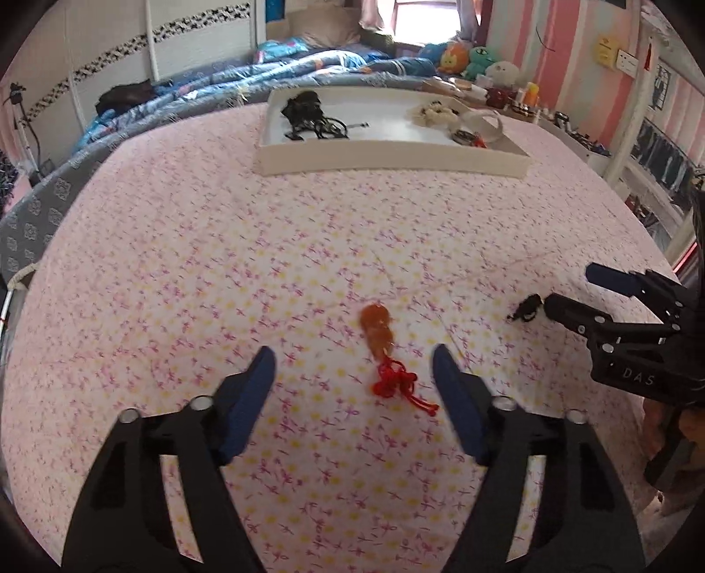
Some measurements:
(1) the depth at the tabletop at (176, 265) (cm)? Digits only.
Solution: 17.3
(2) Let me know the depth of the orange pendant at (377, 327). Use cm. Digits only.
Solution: 15.0
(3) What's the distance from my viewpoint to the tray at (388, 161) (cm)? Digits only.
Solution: 25.4
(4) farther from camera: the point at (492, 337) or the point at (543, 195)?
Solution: point at (543, 195)
